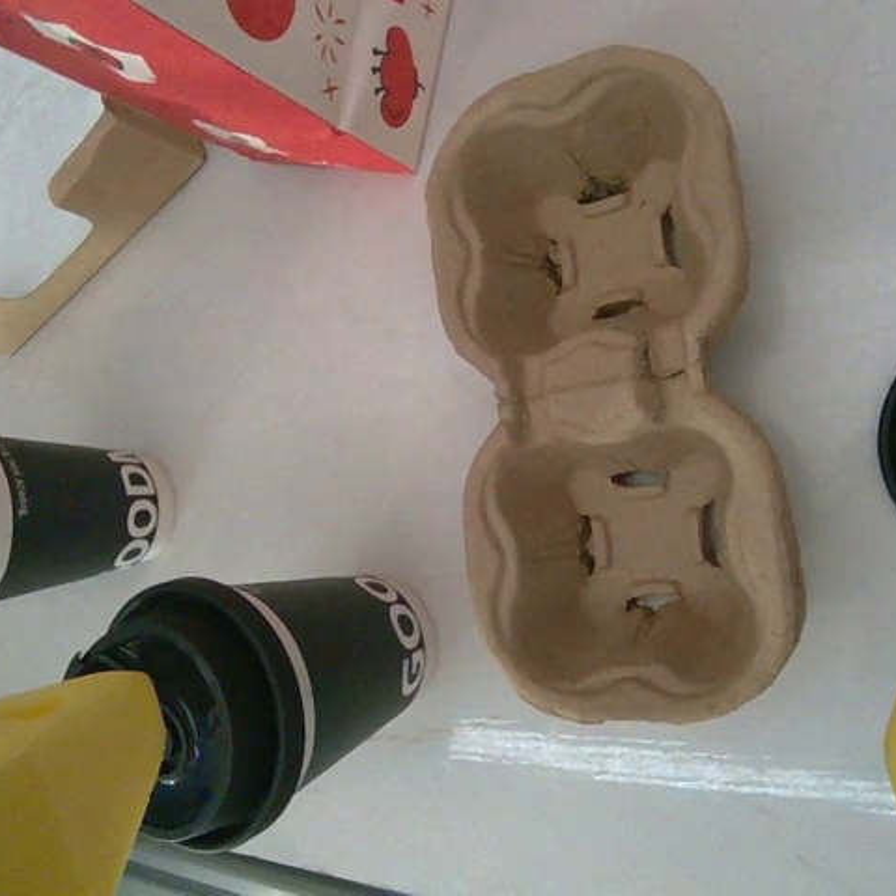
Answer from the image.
Query: Nudging the moulded brown pulp cup carrier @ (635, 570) so it sits nearer the image's vertical centre line means moving it which way, right or left?
Result: left
Query: Which side should I shove the moulded brown pulp cup carrier from, left or right, so it slides out of the frame across the more distant side edge?
Result: right
